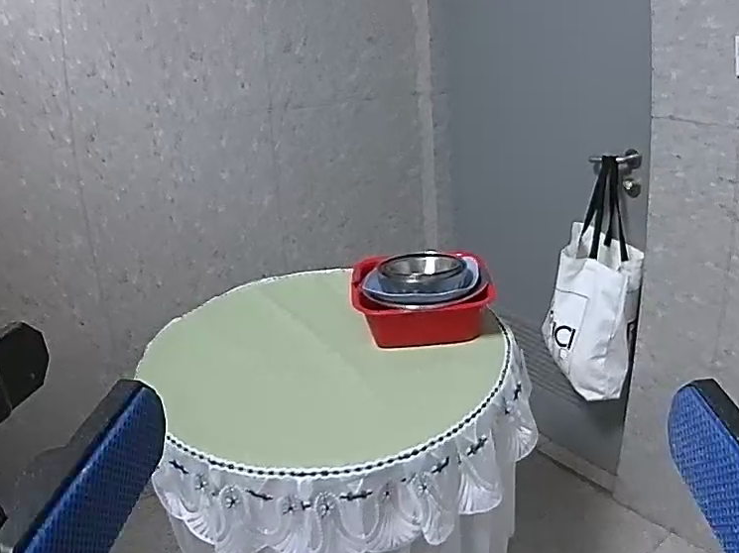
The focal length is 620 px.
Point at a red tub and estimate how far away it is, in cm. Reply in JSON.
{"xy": [426, 322], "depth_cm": 91.7}
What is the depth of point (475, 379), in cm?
84.4
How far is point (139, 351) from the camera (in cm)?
167.6
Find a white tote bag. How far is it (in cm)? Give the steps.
Location: (594, 335)
Edges: (579, 394), (615, 160)
Size in pixels = sqrt((615 - 579)**2 + (394 - 160)**2) = 237 px
True size ~ 61.8 cm
Depth = focal length * true size / size in pixels = 620 * 61.8 / 237 = 161.7 cm
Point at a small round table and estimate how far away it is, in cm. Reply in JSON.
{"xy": [286, 379], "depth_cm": 85.4}
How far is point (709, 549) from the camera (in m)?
1.403
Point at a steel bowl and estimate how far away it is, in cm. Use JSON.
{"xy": [420, 269], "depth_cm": 100.3}
